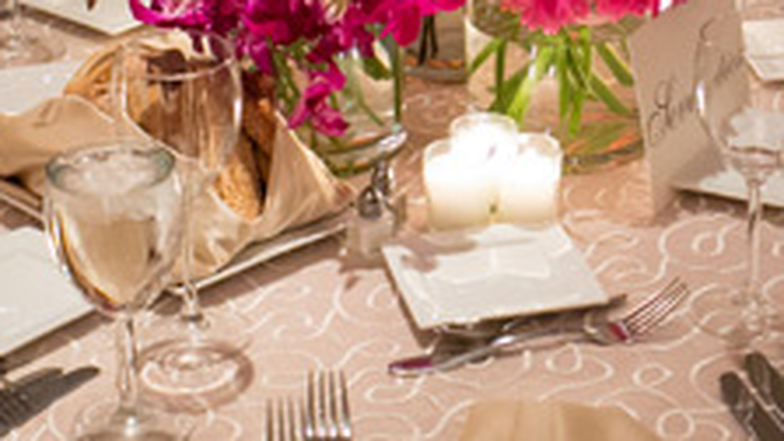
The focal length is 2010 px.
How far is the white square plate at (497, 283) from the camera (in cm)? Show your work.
Edge pixels: (393, 289), (591, 264)
Actual span ≈ 14.8 cm
Span in the image = sqrt((591 - 393)^2 + (289 - 264)^2) = 200 px
Distance = focal length * actual span / span in the image = 2010 * 14.8 / 200 = 148.7 cm
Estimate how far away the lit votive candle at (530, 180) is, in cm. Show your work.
Edge pixels: (530, 133), (530, 226)
Actual span ≈ 7.2 cm
Span in the image = 226 - 133 = 93 px
Distance = focal length * actual span / span in the image = 2010 * 7.2 / 93 = 155.6 cm
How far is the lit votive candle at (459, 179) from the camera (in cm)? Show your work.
Edge pixels: (456, 140), (456, 230)
Actual span ≈ 7.0 cm
Span in the image = 230 - 140 = 90 px
Distance = focal length * actual span / span in the image = 2010 * 7.0 / 90 = 156.3 cm
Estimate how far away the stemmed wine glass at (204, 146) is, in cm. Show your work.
Edge pixels: (179, 47), (190, 409)
Actual span ≈ 25.4 cm
Span in the image = sqrt((190 - 179)^2 + (409 - 47)^2) = 362 px
Distance = focal length * actual span / span in the image = 2010 * 25.4 / 362 = 141.0 cm
